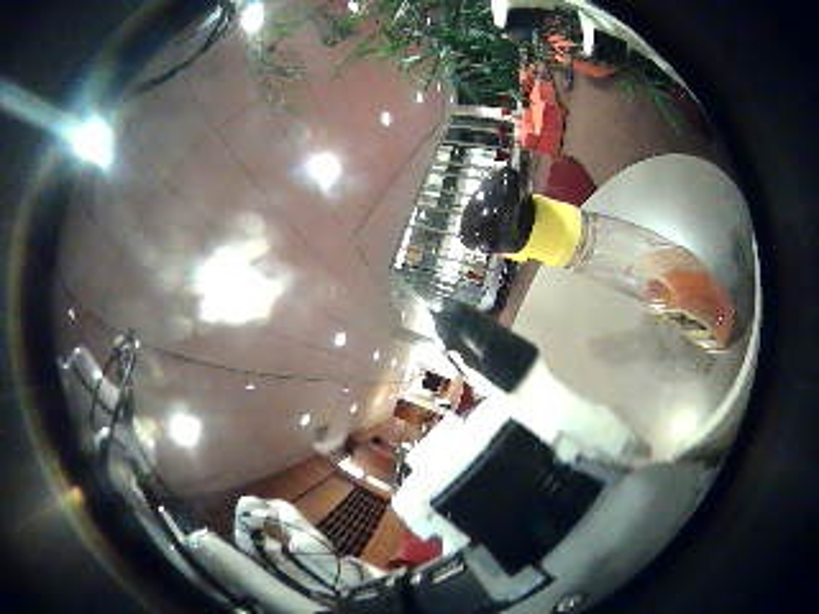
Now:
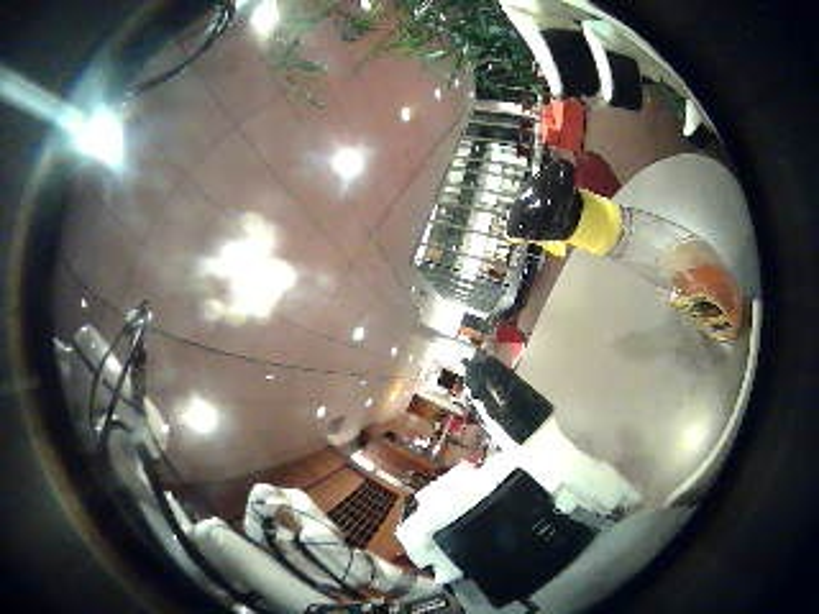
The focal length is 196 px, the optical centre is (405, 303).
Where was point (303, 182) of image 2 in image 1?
[282, 187]
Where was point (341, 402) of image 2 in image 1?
[325, 409]
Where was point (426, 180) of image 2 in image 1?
[405, 184]
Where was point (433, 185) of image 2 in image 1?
[413, 189]
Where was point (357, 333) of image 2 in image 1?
[338, 339]
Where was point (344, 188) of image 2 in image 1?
[323, 192]
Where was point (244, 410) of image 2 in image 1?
[228, 421]
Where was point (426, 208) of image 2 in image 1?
[405, 212]
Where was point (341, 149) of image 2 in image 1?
[321, 153]
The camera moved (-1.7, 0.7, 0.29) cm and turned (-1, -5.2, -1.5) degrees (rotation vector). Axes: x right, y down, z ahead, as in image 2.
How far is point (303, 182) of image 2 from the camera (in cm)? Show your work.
Same point in image 1: (282, 187)
Lens distortion: too large to triangulate
Depth by eye ≈ 178.7 cm
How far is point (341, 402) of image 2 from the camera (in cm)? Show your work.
Same point in image 1: (325, 409)
Lens distortion: too large to triangulate
Depth by eye ≈ 386.9 cm
